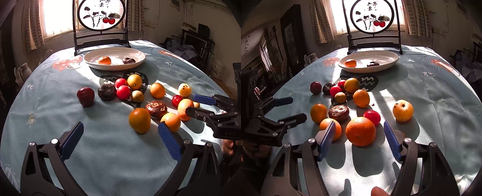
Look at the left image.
**Question:** For this image, determine the depth of the dark fruit seen at <128, 60>.
**Answer:** 0.304 metres

**Question:** So which is further, the dark red plum seen at <85, 96> or the smooth orange fruit seen at <139, 120>?
**Answer:** the dark red plum

**Question:** Does the smooth orange fruit seen at <139, 120> measure less than 0.023 metres from side to side? Yes or no?
**Answer:** no

